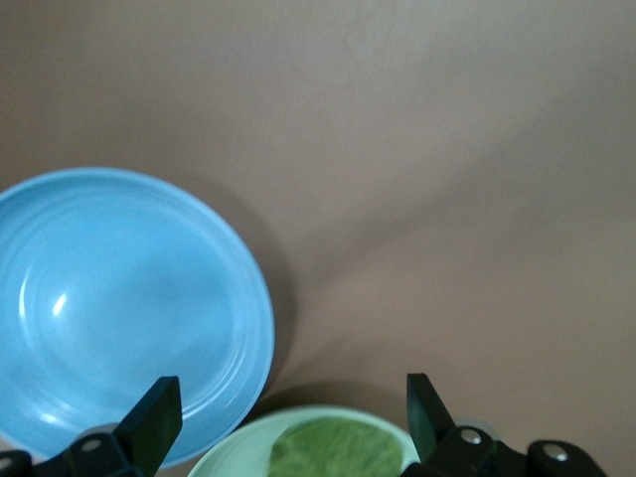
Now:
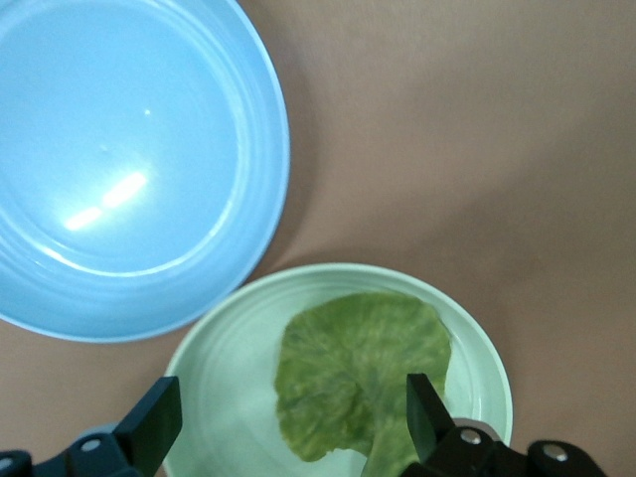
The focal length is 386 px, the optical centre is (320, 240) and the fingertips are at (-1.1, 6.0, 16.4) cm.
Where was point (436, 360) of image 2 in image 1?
[391, 468]
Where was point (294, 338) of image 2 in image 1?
[278, 454]
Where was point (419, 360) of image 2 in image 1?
[378, 468]
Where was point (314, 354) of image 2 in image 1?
[294, 467]
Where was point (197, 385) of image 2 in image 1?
out of view
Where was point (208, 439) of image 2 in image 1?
out of view
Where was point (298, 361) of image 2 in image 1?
[282, 473]
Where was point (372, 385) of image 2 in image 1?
out of view
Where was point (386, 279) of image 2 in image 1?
[349, 415]
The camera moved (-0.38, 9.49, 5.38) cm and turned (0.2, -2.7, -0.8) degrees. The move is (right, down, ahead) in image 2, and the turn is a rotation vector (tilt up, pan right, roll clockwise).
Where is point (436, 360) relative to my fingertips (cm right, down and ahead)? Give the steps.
In image 1: (391, 468)
Lens distortion: small
With the camera's turn undone = (391, 468) rotated by (-0.2, 2.7, 0.8) degrees = (407, 473)
Shift in y = 473 - 360 = 113 px
Pixels from centre = 473 - 240 = 233 px
Depth = (focal length * move down - pixels from centre * move ahead) / shift = (386 * 9.49 - 233 * 5.38) / 113 = (3663.14 - 1253.54) / 113 = 2409.6 / 113 = 21.3 cm
Right of the camera = (x - centre x) * depth / focal length = (436 - 320) * 21.3 / 386 = 6.4 cm
Down from the camera = (y - centre y) * depth / focal length = (360 - 240) * 21.3 / 386 = 6.6 cm
Offset = (right, down, depth) - fingertips = (6.4, 6.6, 21.3) - (-1.1, 6.0, 16.4) = (7.5, 0.6, 4.9) cm
Between the fingers? no
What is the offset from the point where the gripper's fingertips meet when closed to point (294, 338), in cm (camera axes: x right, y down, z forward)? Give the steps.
In image 1: (278, 454)
Lens distortion: small
With the camera's turn undone = (278, 454) rotated by (-0.2, 2.7, 0.8) degrees = (293, 454)
Shift in y = 454 - 338 = 116 px
Pixels from centre = 454 - 240 = 214 px
Depth = (focal length * move down - pixels from centre * move ahead) / shift = (386 * 9.49 - 214 * 5.38) / 116 = (3663.14 - 1151.32) / 116 = 2511.82 / 116 = 21.7 cm
Right of the camera = (x - centre x) * depth / focal length = (294 - 320) * 21.7 / 386 = -1.5 cm
Down from the camera = (y - centre y) * depth / focal length = (338 - 240) * 21.7 / 386 = 5.5 cm
Offset = (right, down, depth) - fingertips = (-1.5, 5.5, 21.7) - (-1.1, 6.0, 16.4) = (-0.4, -0.5, 5.3) cm
Between the fingers? no
